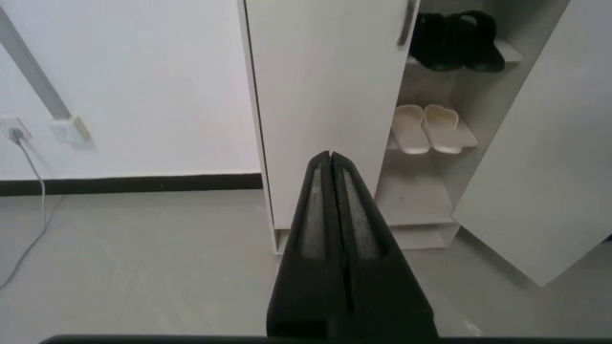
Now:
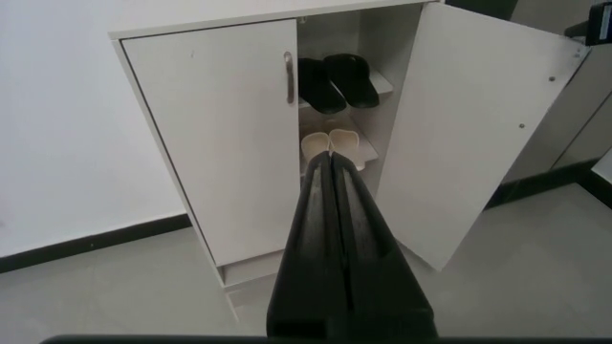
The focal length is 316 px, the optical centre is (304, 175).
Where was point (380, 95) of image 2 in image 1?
[506, 62]
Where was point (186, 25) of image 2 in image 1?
out of view
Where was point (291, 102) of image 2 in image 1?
[401, 45]
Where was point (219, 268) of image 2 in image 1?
[276, 232]
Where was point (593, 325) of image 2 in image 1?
out of view
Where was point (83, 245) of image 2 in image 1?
[153, 184]
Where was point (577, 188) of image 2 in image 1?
out of view
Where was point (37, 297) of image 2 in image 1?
[107, 222]
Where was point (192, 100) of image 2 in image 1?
[298, 21]
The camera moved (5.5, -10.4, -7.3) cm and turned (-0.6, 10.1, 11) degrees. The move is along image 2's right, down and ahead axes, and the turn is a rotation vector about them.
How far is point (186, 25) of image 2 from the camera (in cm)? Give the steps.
Match in image 1: out of view, so can't triangulate
Depth by eye ≈ 46.8 cm
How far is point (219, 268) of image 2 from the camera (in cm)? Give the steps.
Match in image 1: (276, 232)
Lens distortion: small
Corrected for the turn = (276, 232) rotated by (0.6, -10.1, -11) degrees = (230, 240)
Parallax in y = 240 - 268 = -28 px
Pixels from centre = 240 - 175 = 65 px
Depth = (focal length * move down - pixels from centre * move ahead) / parallax = (316 * (-10.4) - 65 * (-7.3)) / (-28) = (-3286.4 - (-474.5)) / (-28) = -2811.9 / (-28) = 100.4 cm
